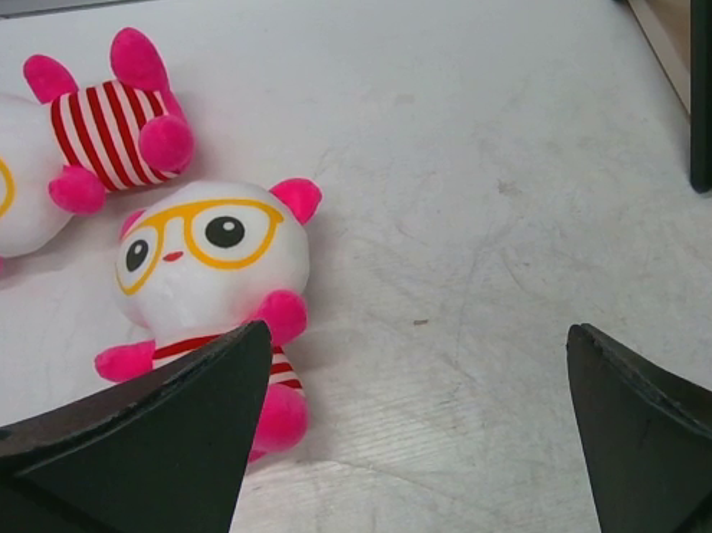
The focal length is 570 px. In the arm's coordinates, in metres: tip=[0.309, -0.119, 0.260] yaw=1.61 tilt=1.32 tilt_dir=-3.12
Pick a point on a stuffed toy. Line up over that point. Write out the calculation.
Stuffed toy: at (215, 259)
Where the gripper would land: (419, 451)
Gap right in the picture ≈ -0.120 m
Gap up in the picture ≈ 0.093 m
Picture right, in the arm's axes = (cos(yaw), sin(yaw)) = (cos(1.61), sin(1.61)) = (-0.039, 0.999)
Picture up, in the arm's axes = (-sin(yaw), cos(yaw)) = (-0.999, -0.039)
Move = gap right × picture right + gap up × picture up = -0.120 × (-0.039, 0.999) + 0.093 × (-0.999, -0.039) = (-0.088, -0.124) m
Goal = tip + move = (0.309, -0.119) + (-0.088, -0.124) = (0.221, -0.243) m
Length of the move = √((-0.088)² + (-0.124)²) = 0.152 m
Lined up before the move (within 0.02 m)? 0.152 ≥ 0.02, so no
